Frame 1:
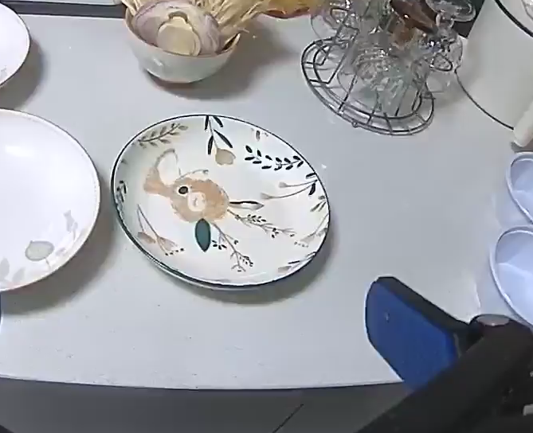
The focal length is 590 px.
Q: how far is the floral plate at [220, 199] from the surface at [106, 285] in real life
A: Going straight from the surface at [106, 285] to the floral plate at [220, 199] covers 5.1 inches.
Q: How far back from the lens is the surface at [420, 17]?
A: The estimated depth of the surface at [420, 17] from the camera is 22.6 inches.
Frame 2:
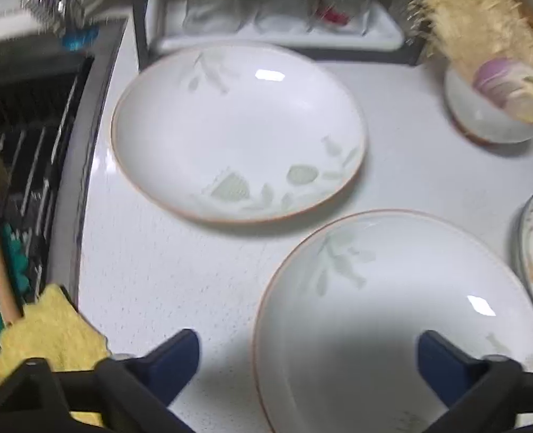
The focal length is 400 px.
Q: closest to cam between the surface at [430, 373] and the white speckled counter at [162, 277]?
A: Checking the surface at [430, 373] against the white speckled counter at [162, 277], the one with less depth is the surface at [430, 373].
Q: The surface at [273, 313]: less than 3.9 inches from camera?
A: Nope
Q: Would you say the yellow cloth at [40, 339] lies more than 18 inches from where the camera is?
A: Nope
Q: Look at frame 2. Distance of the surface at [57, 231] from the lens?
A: The surface at [57, 231] has a depth from the camera of 10.0 inches.
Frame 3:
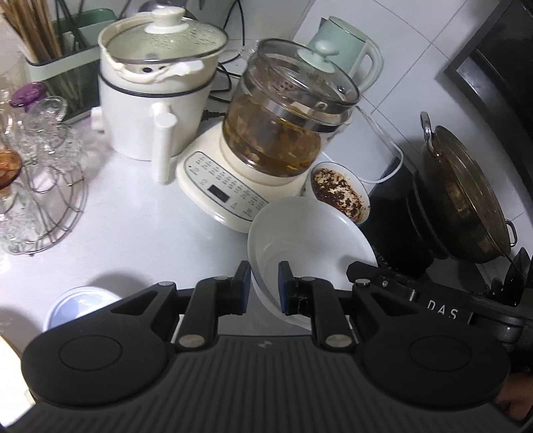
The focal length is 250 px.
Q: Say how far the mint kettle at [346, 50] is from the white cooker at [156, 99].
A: distance from the mint kettle at [346, 50] to the white cooker at [156, 99] is roughly 18.7 inches
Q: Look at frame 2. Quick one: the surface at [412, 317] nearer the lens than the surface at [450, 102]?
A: Yep
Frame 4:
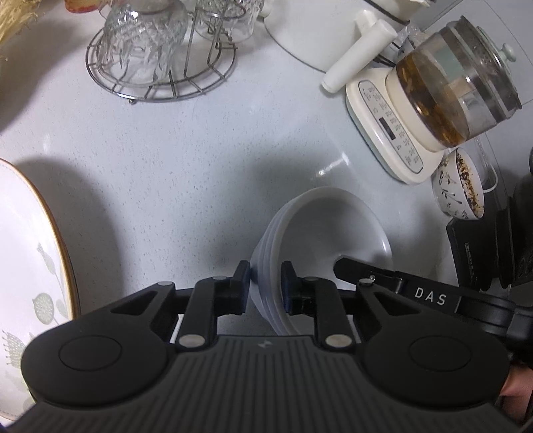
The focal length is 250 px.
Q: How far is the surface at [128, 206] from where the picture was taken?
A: Along the camera's viewing axis, the surface at [128, 206] is 6.8 inches out.
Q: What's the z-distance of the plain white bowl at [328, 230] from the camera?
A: In camera coordinates, the plain white bowl at [328, 230] has a depth of 7.6 inches.
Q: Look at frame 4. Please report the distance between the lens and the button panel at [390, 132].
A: Seen from the camera, the button panel at [390, 132] lies at a depth of 10.6 inches.
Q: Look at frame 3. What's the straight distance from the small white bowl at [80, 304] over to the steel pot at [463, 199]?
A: Between the small white bowl at [80, 304] and the steel pot at [463, 199], the distance is 23.2 inches.
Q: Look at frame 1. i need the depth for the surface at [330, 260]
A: The scene depth at the surface at [330, 260] is 20.4 inches.
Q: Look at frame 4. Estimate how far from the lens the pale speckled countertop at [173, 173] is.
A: The pale speckled countertop at [173, 173] appears at a camera distance of 7.6 inches.
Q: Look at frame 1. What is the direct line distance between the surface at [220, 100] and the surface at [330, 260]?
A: A string stretched from the surface at [220, 100] to the surface at [330, 260] would measure 8.3 inches.
